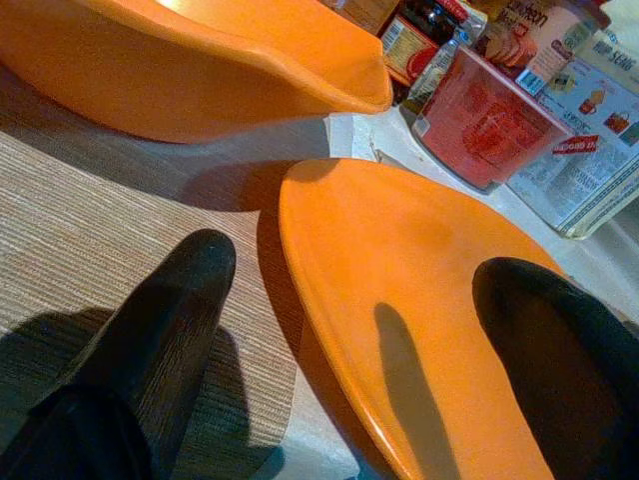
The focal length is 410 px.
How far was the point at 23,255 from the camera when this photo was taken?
9.2cm

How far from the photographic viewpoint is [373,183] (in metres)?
0.207

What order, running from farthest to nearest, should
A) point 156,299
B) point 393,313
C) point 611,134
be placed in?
point 611,134, point 393,313, point 156,299

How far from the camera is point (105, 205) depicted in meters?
0.113

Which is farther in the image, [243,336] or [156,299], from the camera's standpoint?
[243,336]

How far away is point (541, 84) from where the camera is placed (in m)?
0.368

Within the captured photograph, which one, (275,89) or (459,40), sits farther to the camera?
(459,40)

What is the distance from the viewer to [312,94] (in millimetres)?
93

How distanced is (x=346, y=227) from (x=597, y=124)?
14.67 inches

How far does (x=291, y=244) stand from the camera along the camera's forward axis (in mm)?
121

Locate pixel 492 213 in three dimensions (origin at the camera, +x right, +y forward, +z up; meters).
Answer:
(0.114, 0.273, 0.017)

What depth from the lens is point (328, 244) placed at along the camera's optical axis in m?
0.148

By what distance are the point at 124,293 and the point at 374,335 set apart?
75 millimetres

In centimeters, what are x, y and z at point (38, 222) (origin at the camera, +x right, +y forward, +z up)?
(-7.2, 9.9, 0.4)

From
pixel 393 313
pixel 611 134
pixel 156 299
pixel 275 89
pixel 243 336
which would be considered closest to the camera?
pixel 156 299

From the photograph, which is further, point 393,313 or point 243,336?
point 393,313

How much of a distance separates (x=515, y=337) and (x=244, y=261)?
0.081 metres

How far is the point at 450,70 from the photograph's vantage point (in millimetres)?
356

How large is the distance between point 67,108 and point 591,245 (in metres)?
0.549

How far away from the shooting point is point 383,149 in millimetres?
301

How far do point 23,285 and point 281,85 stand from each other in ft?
0.237

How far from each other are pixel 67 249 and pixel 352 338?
8.1 centimetres

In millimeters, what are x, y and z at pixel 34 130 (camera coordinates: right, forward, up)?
(-85, 115, 31)
